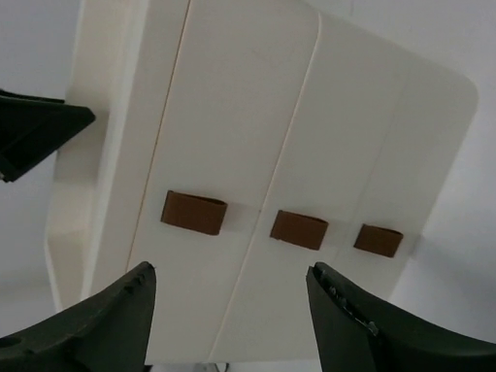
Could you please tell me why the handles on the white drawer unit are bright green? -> The handles are actually brown, not bright green.
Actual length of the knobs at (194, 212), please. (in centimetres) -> 3.6 cm.
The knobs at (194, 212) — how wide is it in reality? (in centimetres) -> About 2.1 cm across.
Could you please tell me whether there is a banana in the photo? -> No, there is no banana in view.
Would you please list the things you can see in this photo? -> I can see a white drawer unit with three brown handles, black gripper fingers, another dark object at the left edge, and a pale surface.
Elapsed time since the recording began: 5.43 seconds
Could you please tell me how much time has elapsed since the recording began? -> 5.43 seconds
